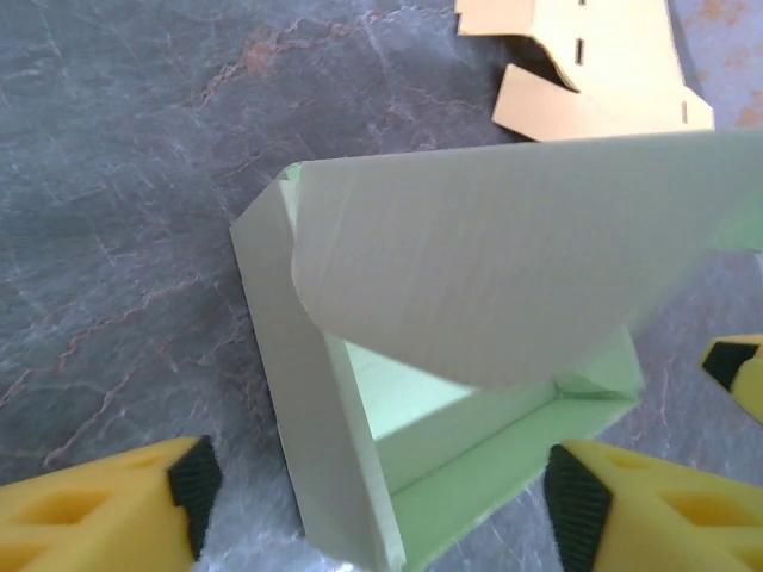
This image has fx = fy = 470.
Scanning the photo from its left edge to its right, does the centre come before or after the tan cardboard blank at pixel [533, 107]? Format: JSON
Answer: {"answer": "before"}
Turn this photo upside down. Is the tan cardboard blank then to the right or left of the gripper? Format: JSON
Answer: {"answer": "left"}
